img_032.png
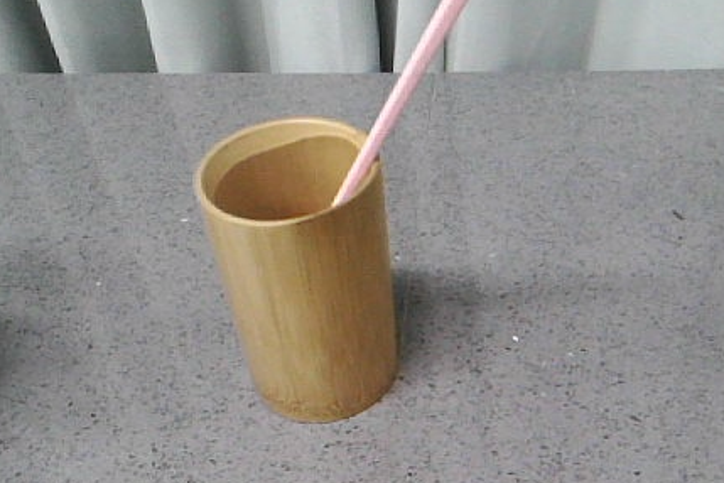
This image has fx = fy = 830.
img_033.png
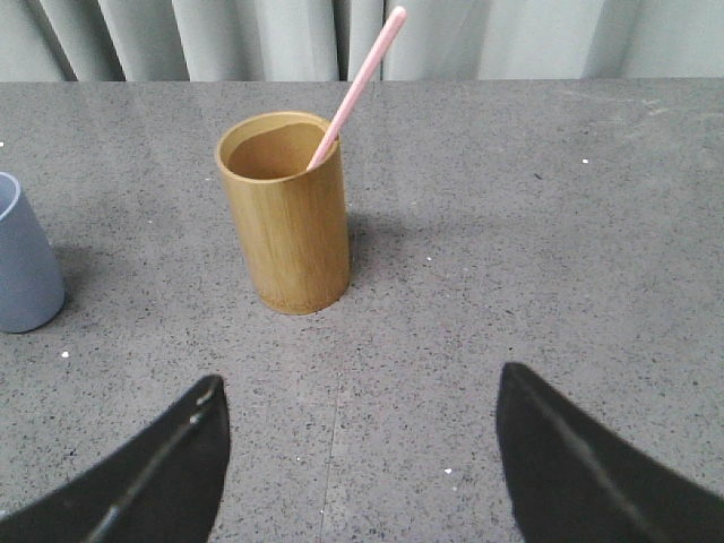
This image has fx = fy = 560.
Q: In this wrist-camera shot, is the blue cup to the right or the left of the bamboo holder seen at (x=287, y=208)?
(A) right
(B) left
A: B
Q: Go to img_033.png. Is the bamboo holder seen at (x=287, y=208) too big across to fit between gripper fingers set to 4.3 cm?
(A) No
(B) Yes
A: B
